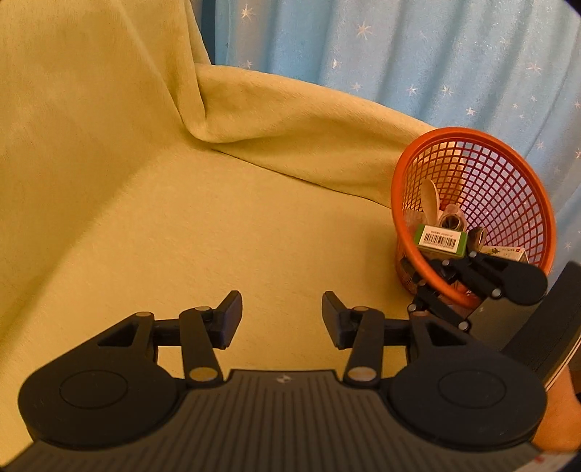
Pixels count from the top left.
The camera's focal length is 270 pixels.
Prompt: Has the spot at pixel (336, 239) got more than 520 millimeters of space between it and the camera? Write 1 for yes and 0 for no.
Response: 0

Prompt: Depth reading at the spot at pixel (303, 44)? No need to be exact.
Response: 479 millimeters

Prompt: Find the depth of the spot at pixel (230, 248). No need to be exact.
Response: 354 millimeters

Prompt: which one is more distant the spot at pixel (162, 430) or the spot at pixel (374, 230)
Response: the spot at pixel (374, 230)

Prompt: Depth reading at the spot at pixel (211, 74)? No need to be exact.
Response: 413 millimeters

